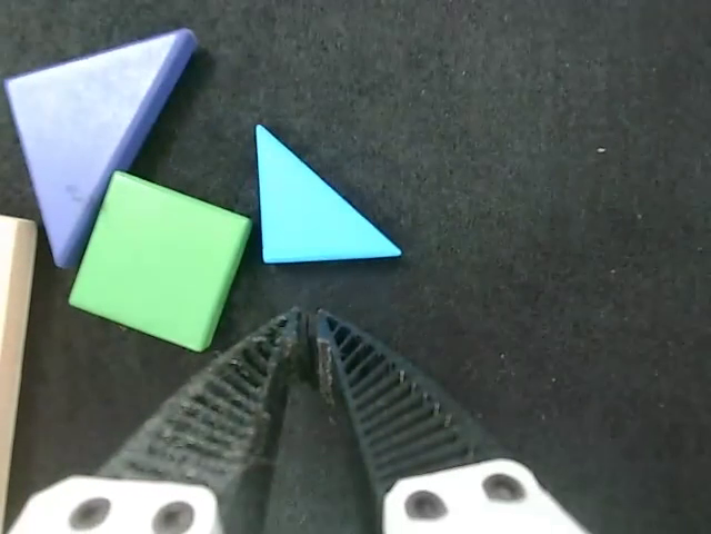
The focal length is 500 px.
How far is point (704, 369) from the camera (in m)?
0.136
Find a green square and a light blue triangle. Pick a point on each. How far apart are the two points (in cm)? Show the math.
Green square: at (161, 261), depth ≈ 13.1 cm
Light blue triangle: at (306, 213), depth ≈ 12.8 cm
Offset across the image ≈ 4.0 cm
Depth offset = 13.1 - 12.8 = 0.3 cm
Distance = √(offset across the image² + depth offset²) = √(4.0² + 0.3²) = 4.0 cm
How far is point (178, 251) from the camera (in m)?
0.131
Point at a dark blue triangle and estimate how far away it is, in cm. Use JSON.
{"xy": [90, 106], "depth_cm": 12.9}
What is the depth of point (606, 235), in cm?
13.6
